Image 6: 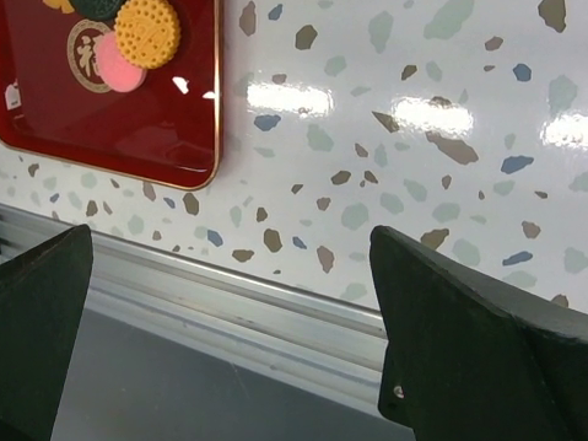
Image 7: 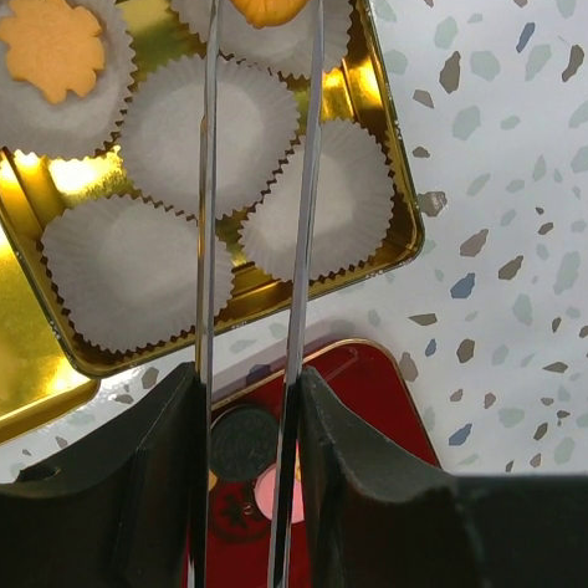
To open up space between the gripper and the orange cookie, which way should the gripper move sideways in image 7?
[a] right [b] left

a

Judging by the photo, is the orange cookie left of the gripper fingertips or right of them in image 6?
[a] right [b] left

b

